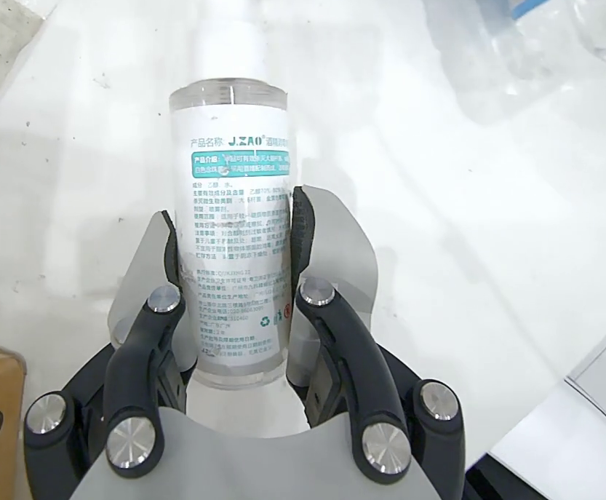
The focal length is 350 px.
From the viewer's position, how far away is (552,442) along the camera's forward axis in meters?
0.542

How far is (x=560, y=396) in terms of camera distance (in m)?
0.545

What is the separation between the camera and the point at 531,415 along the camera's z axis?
53.4 centimetres

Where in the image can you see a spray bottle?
(230,161)

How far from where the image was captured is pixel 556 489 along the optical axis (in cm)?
54.8
